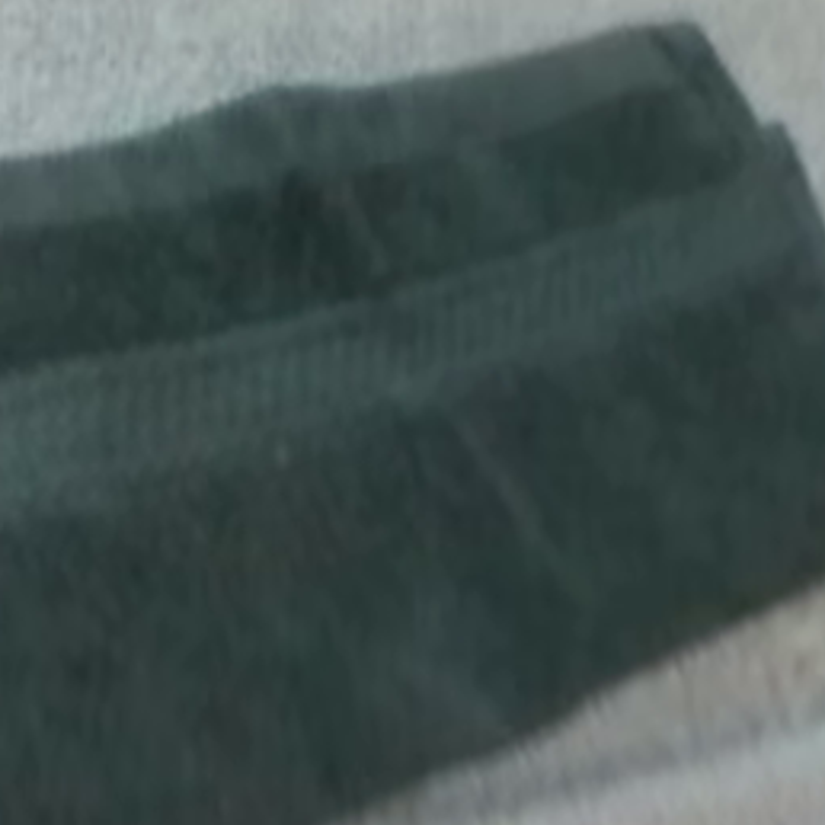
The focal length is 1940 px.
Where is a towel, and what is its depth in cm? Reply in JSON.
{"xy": [193, 481], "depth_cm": 36.7}
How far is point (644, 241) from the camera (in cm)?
45.6
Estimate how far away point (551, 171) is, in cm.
44.8
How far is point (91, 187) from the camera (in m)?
0.377
